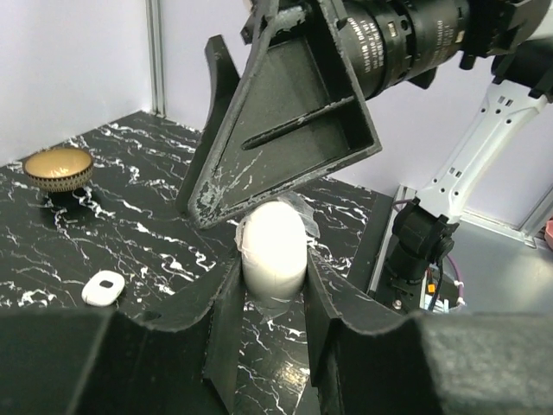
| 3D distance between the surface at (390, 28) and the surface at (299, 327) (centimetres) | 40.6 |
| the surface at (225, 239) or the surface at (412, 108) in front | surface at (225, 239) |
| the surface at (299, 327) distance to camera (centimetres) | 48.6 |
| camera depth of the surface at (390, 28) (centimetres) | 18.2 |
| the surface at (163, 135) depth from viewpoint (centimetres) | 86.9 |
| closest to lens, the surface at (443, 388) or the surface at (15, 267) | surface at (443, 388) |
